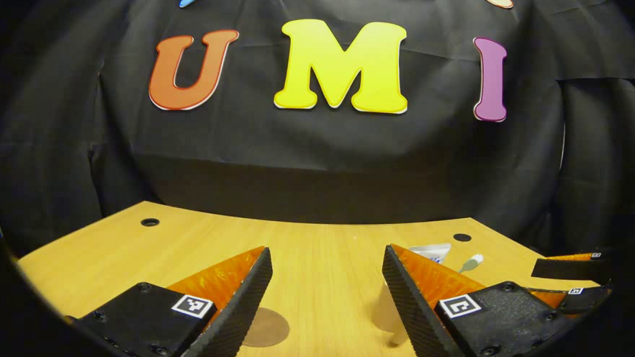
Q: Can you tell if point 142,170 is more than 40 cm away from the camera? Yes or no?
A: Yes
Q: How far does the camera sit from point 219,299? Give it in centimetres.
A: 8.4 cm
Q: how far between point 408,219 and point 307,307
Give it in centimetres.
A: 43.5 cm
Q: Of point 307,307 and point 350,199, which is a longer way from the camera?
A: Point 350,199
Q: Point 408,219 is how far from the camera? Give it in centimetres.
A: 61.8 cm
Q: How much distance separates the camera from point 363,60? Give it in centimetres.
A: 52.9 cm
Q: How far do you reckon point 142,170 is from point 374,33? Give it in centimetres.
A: 82.1 cm
